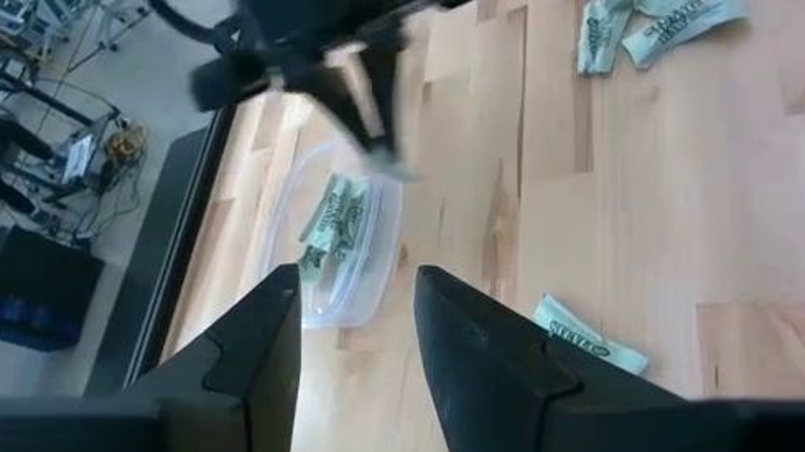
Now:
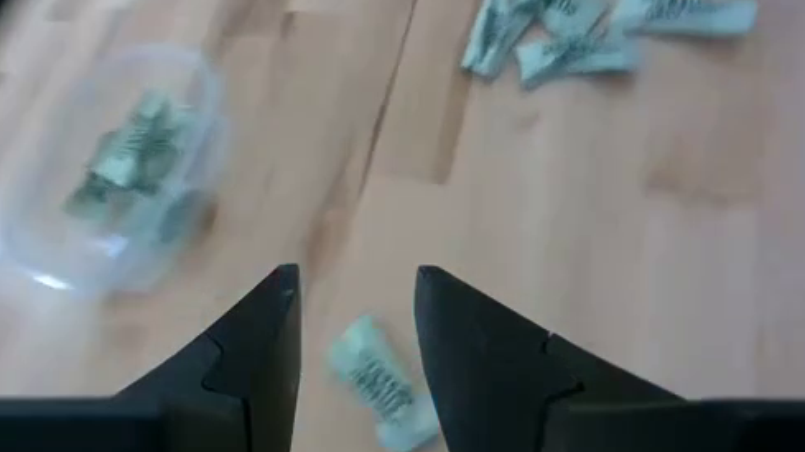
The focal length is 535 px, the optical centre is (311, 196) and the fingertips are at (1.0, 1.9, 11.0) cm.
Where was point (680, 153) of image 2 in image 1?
out of view
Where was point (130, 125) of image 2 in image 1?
[326, 204]
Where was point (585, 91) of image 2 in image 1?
[699, 52]
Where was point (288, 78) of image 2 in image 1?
[437, 132]
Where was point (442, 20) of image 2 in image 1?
[550, 43]
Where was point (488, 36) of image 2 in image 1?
[594, 41]
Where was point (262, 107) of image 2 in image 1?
[422, 161]
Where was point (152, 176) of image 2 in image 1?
[353, 236]
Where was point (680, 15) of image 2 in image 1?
out of view
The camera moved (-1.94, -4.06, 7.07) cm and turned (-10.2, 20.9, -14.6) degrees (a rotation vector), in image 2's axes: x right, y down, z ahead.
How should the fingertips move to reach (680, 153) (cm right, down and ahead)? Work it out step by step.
Match in image 1: out of view, so can't triangulate
Depth by eye: about 24.8 cm
Right of the camera: about 17.3 cm
Down from the camera: about -2.0 cm
Offset = (right, down, depth) - fingertips = (17.3, -2.0, 24.8) - (1.0, 1.9, 11.0) = (16.3, -3.9, 13.8) cm
Between the fingers? no
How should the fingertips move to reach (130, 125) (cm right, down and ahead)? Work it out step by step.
Match in image 1: (326, 204)
Lens distortion: small
Corrected for the turn = (326, 204) rotated by (10.2, -20.9, 14.6) degrees = (134, 83)
Shift in y = 83 - 125 = -42 px
Pixels from centre = 83 - 196 = -113 px
Depth = (focal length * move down - pixels from centre * move ahead) / shift = (535 * (-4.06) - (-113) * 7.07) / (-42) = (-2172.1 - (-798.91)) / (-42) = -1373.19 / (-42) = 32.7 cm
Right of the camera = (x - centre x) * depth / focal length = (130 - 311) * 32.7 / 535 = -11.1 cm
Down from the camera = (y - centre y) * depth / focal length = (125 - 196) * 32.7 / 535 = -4.3 cm
Offset = (right, down, depth) - fingertips = (-11.1, -4.3, 32.7) - (1.0, 1.9, 11.0) = (-12.1, -6.2, 21.7) cm
Between the fingers? no
